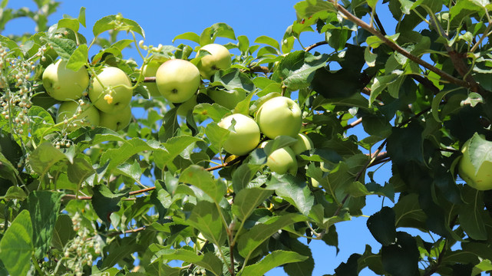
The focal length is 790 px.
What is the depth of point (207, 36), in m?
1.392
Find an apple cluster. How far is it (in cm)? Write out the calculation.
Position in the image: (272, 129)
Endpoints: (219, 126), (310, 139)
Size in the image = √((310 - 219)² + (139 - 126)²) = 92 px
Real size ≈ 13.7 cm
Distance from the camera = focal length · real size / size in the image = 790 · 13.7 / 92 = 117.6 cm
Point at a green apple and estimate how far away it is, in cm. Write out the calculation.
Position in the image: (64, 81)
Endpoints: (42, 77), (87, 86)
Size in the image = √((87 - 42)² + (86 - 77)²) = 46 px
Real size ≈ 7.2 cm
Distance from the camera = focal length · real size / size in the image = 790 · 7.2 / 46 = 123.7 cm
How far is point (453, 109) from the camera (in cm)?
116.6
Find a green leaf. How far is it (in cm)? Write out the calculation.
Position in the image: (264, 232)
Endpoints: (238, 249), (297, 214)
Size in the image = √((297 - 238)² + (249 - 214)²) = 69 px
Real size ≈ 8.9 cm
Distance from the camera = focal length · real size / size in the image = 790 · 8.9 / 69 = 101.9 cm
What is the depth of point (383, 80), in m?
1.128
